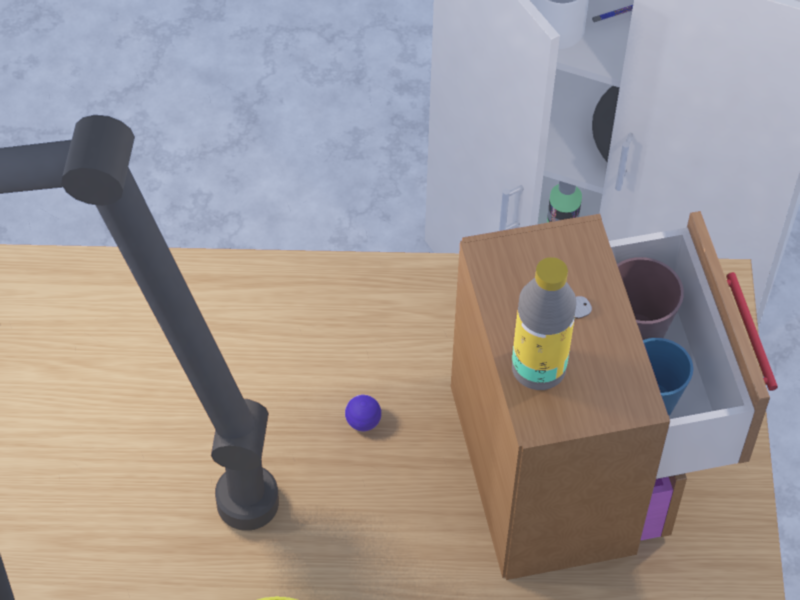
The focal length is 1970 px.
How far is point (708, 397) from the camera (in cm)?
214.4
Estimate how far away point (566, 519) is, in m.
2.099
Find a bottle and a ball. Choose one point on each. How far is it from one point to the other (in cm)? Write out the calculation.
Bottle: pixel (544, 327), depth ~ 188.6 cm
Ball: pixel (363, 413), depth ~ 226.5 cm
Gap in the image plane ~ 20.9 cm
Depth gap = 226.5 - 188.6 = 37.9 cm
Distance = sqrt(gap in the image plane**2 + depth gap**2) = sqrt(20.9**2 + 37.9**2) = 43.3 cm
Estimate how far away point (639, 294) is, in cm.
217.7
